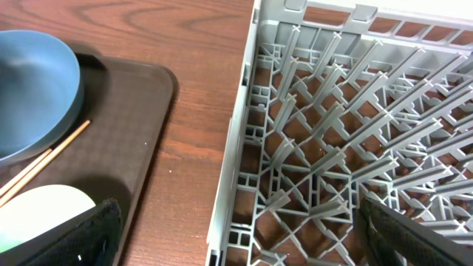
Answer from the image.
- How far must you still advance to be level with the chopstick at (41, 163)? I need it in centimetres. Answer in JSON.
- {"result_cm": 18.5}
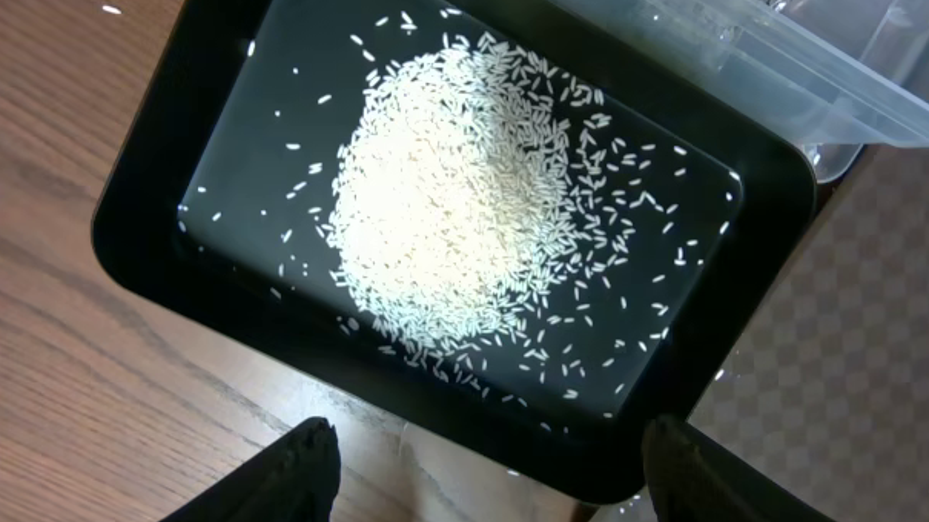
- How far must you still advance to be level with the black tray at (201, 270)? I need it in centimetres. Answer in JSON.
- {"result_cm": 15.0}
